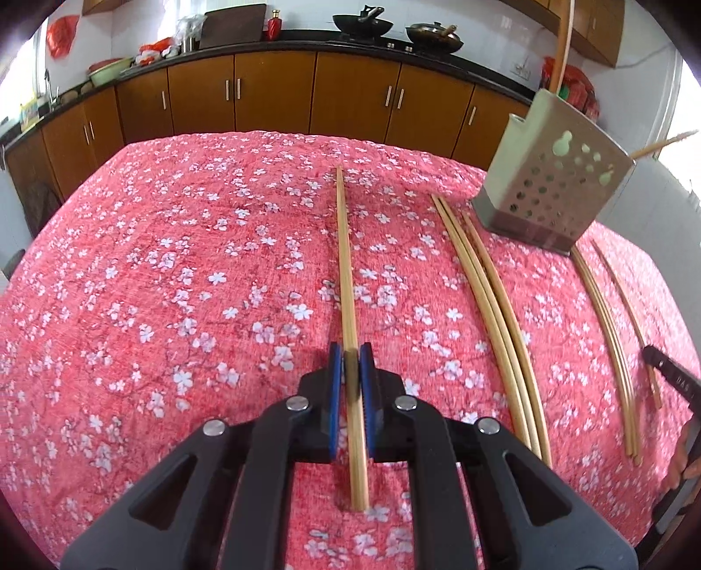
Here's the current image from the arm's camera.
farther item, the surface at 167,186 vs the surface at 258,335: surface at 167,186
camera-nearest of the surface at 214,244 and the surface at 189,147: surface at 214,244
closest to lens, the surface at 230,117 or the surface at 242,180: surface at 242,180
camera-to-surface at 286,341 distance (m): 0.129
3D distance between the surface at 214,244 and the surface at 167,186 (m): 0.114
